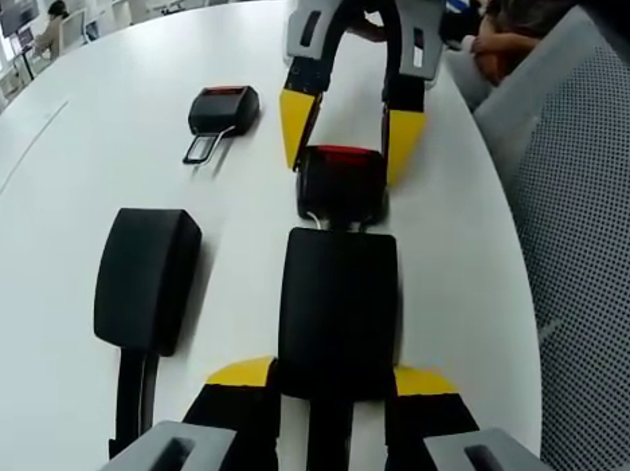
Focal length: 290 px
[request] Need the farther of the point at (537, 113) and the point at (223, 389) from the camera.
[reply] My answer is the point at (537, 113).
[request] Which one's further back, the point at (315, 274) or the point at (500, 168)?
[reply] The point at (500, 168), I'd say.
[request] In this image, is the point at (375, 36) over 40 cm away from the camera? Write 1 for yes and 0 for no.
[reply] 0
[request] Does the camera see the point at (519, 78) from a shorter distance than the point at (216, 310)? Write 1 for yes and 0 for no.
[reply] 0
[request] How far apart are the point at (223, 389) and the point at (375, 36) in real space, point to point? Roughly is fine.
[reply] My estimate is 24 cm.
[request] Can you measure the point at (216, 310) to the point at (519, 78)? Roughly is fine.
[reply] Looks like 31 cm.
